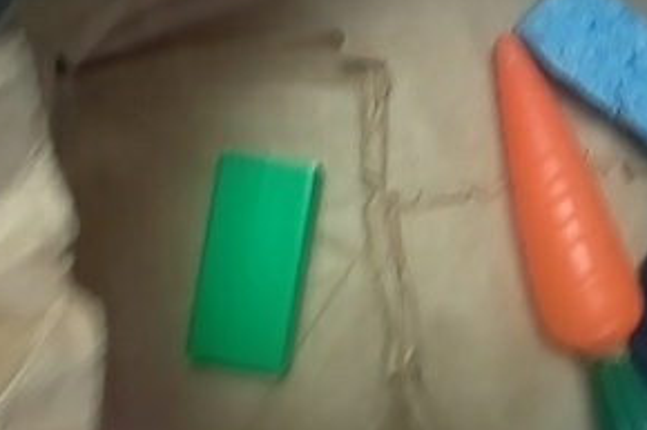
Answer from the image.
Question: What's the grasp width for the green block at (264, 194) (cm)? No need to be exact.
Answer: The width of the green block at (264, 194) is 3cm.

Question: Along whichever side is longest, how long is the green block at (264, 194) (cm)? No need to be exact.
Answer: Tip to tip, the green block at (264, 194) measures about 6cm.

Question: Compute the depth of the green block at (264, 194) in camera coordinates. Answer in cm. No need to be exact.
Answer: The photo places the green block at (264, 194) at a depth of 21cm.

